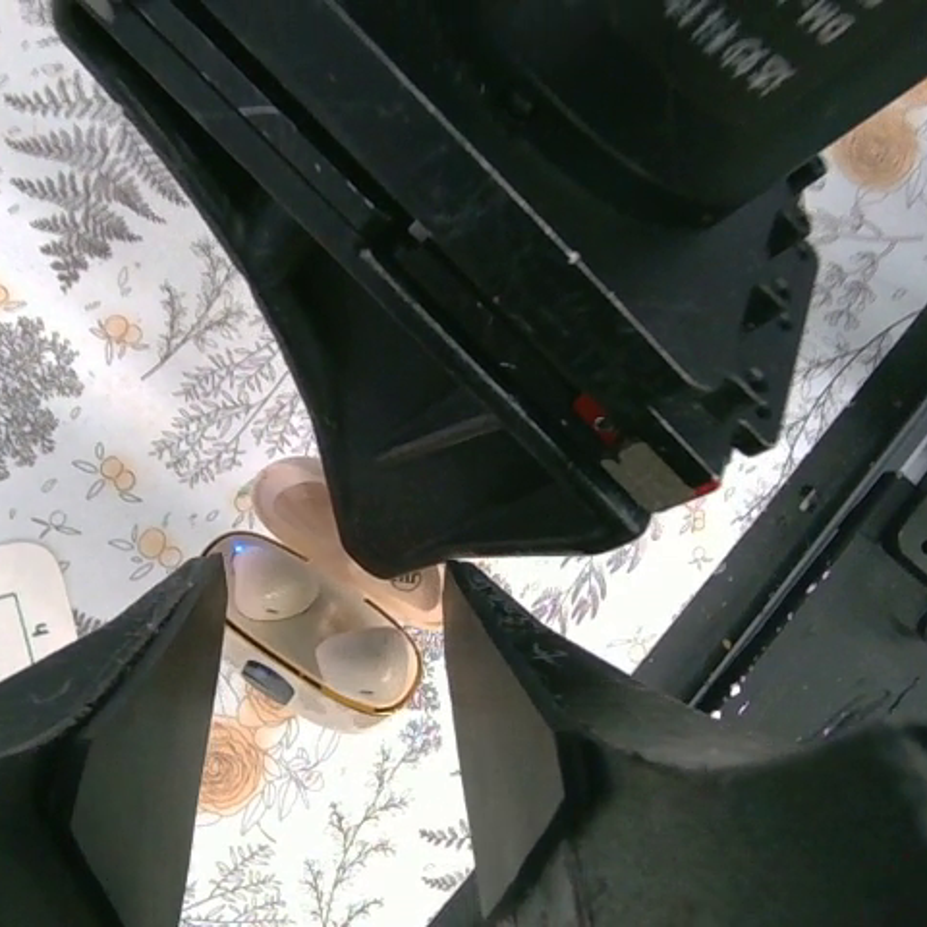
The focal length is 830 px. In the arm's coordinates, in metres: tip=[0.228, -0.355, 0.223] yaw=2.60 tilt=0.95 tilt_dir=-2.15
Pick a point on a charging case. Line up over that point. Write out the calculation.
Charging case: at (346, 636)
Spot straight below the gripper: (307, 553)
Gap right in the image ~ 0.005 m
Gap up in the image ~ -0.014 m
Image right, in the arm's axes = (cos(yaw), sin(yaw)) = (cos(2.60), sin(2.60)) = (-0.857, 0.516)
Image up, in the arm's axes = (-sin(yaw), cos(yaw)) = (-0.516, -0.857)
Move = gap right * image right + gap up * image up = 0.005 * (-0.857, 0.516) + (-0.014) * (-0.516, -0.857) = (0.003, 0.015) m
Goal = tip + move = (0.228, -0.355) + (0.003, 0.015) = (0.231, -0.340) m
Distance to move = sqrt(0.003**2 + 0.015**2) = 0.015 m
Lined up before the move (within 0.02 m)? 0.015 < 0.02, so yes
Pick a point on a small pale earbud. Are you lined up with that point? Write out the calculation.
Small pale earbud: at (279, 588)
Spot straight below the gripper: (307, 553)
Gap right in the image ~ -0.010 m
Gap up in the image ~ -0.003 m
Image right, in the arm's axes = (cos(yaw), sin(yaw)) = (cos(2.60), sin(2.60)) = (-0.857, 0.516)
Image up, in the arm's axes = (-sin(yaw), cos(yaw)) = (-0.516, -0.857)
Move = gap right * image right + gap up * image up = -0.010 * (-0.857, 0.516) + (-0.003) * (-0.516, -0.857) = (0.010, -0.003) m
Goal = tip + move = (0.228, -0.355) + (0.010, -0.003) = (0.238, -0.358) m
Distance to move = sqrt(0.010**2 + (-0.003)**2) = 0.010 m
Lined up (within 0.02 m)? 0.010 < 0.02, so yes
